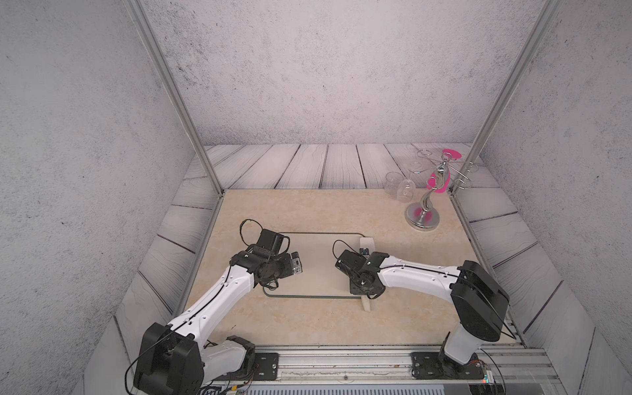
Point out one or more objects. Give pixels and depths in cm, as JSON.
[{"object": "clear wine glass", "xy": [406, 189], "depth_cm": 103.2}, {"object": "chrome pink glass holder stand", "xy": [418, 216], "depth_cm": 111.8}, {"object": "clear drinking glass", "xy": [391, 178], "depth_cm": 121.9}]
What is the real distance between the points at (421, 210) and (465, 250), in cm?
23.6
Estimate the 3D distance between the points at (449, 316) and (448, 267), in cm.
45.0
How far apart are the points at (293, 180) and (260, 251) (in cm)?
63.6
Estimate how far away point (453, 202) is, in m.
1.209
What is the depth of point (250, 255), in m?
0.614
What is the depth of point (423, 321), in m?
0.833
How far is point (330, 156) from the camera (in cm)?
113.0
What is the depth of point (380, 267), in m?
0.608
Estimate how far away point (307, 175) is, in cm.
121.2
